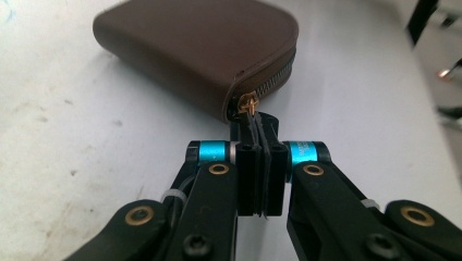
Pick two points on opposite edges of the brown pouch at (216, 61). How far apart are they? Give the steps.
True span ≈ 10.0 cm
Edges: (123, 61), (292, 61)
Span in the image = 292 − 123 = 169 px
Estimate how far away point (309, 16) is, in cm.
21.6
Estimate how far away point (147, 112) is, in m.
0.14
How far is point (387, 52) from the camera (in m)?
0.20
